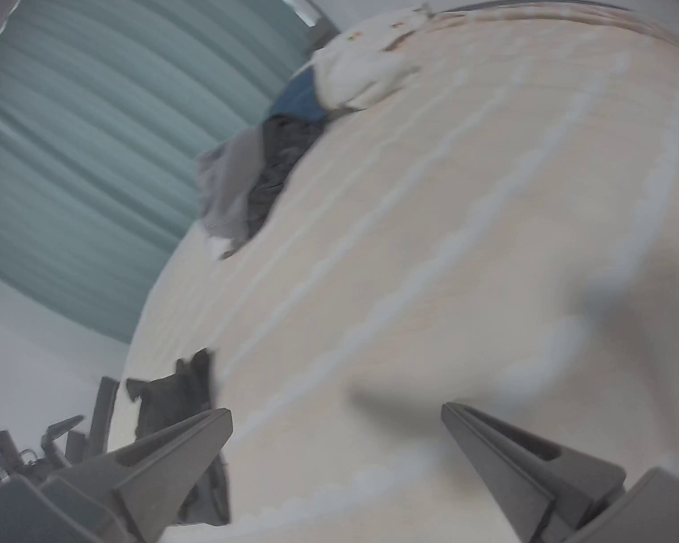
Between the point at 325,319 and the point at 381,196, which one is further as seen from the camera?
the point at 381,196

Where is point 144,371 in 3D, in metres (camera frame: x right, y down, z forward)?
(-0.552, 0.269, 0.486)

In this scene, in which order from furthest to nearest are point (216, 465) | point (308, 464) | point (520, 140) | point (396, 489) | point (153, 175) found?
point (153, 175) > point (216, 465) > point (520, 140) > point (308, 464) > point (396, 489)

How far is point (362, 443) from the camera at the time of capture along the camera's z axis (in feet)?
0.334

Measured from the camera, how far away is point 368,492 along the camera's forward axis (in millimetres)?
84

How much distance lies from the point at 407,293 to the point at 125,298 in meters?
2.509

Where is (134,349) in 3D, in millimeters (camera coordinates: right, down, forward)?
(-952, 338, 798)

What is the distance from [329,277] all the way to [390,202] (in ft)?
0.262

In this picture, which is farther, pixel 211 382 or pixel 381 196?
pixel 211 382

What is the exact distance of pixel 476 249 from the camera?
120mm

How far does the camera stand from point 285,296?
21.5 centimetres

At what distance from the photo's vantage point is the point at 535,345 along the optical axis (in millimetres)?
79

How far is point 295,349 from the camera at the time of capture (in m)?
0.171

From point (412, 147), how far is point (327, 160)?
0.489 ft

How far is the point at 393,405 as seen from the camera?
0.105m

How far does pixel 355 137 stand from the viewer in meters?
0.304

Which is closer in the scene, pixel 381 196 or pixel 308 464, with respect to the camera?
pixel 308 464

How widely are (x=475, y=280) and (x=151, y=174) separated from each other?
6.005 feet

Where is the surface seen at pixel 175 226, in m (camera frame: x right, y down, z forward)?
(-1.203, -0.356, 1.476)

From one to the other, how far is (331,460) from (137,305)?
2.491 meters

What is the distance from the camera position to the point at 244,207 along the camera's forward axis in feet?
1.093

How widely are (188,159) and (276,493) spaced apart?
1.718 meters

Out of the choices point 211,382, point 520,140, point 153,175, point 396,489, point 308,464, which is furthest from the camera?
point 153,175
